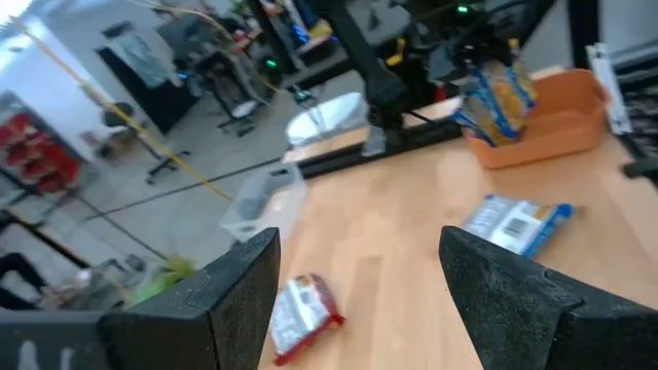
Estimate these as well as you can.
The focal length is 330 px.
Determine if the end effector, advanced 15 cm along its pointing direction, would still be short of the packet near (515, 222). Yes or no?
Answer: Yes
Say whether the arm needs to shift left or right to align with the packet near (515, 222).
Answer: Right
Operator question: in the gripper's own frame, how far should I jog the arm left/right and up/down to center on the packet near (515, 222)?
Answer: Right by 23.1 cm, down by 13.6 cm
